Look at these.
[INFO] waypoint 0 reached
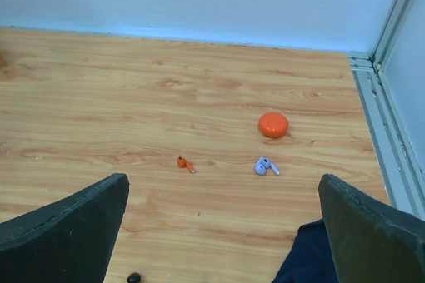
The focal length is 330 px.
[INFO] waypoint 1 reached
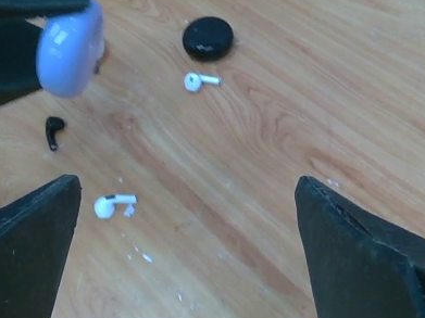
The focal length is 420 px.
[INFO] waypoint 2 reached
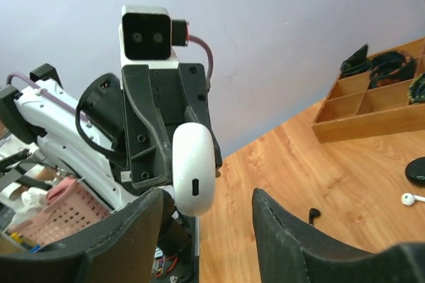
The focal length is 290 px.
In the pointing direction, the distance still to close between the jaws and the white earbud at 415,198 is 12 cm.
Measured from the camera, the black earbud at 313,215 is 45 cm away.
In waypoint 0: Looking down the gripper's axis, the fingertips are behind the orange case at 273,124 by 28 cm.
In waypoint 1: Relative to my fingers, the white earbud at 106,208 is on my left.
